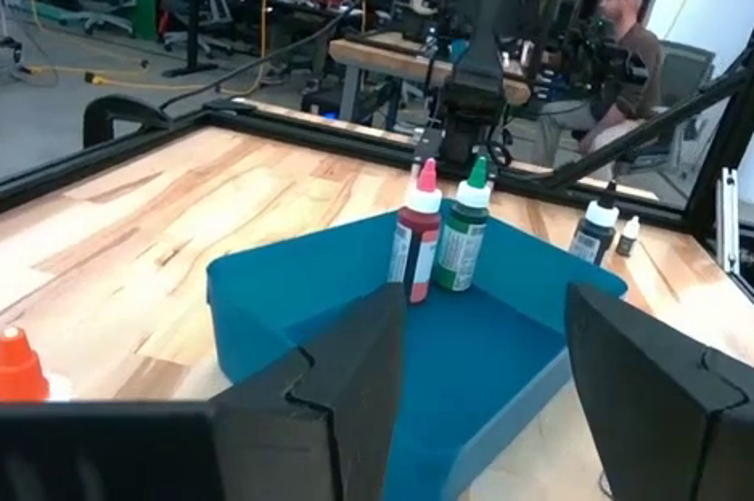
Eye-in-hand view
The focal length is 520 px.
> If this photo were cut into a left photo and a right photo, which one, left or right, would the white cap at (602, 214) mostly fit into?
Right
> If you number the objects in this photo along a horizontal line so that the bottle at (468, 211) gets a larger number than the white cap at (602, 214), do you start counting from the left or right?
Right
